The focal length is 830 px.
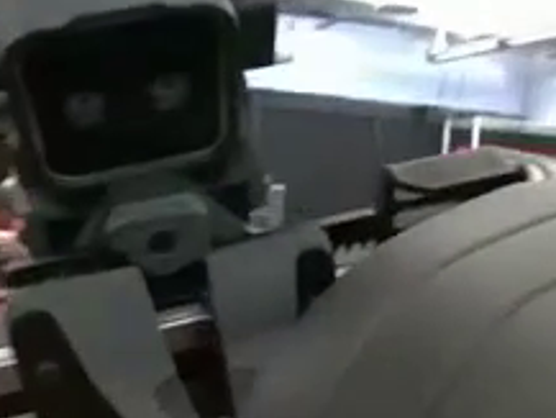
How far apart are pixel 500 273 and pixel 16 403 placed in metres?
0.12

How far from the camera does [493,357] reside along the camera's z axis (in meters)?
0.09

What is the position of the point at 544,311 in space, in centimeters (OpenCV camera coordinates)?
(3.1, 1.2, 9.4)

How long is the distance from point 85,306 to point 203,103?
5.4 centimetres

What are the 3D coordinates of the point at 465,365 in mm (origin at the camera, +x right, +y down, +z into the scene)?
(22, 18, 95)

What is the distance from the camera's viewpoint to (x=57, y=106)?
181 mm

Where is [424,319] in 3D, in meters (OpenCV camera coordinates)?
(0.019, 0.014, 0.105)

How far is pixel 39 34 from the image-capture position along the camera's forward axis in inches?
6.53

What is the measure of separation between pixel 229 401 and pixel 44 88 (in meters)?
0.08

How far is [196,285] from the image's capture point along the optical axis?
0.592 feet

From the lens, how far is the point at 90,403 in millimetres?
157

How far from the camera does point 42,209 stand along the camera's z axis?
18.7cm

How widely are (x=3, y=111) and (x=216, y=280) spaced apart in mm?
59

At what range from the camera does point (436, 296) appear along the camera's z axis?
10.6 centimetres

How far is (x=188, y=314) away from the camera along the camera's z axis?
0.18 meters

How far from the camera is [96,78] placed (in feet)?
0.60
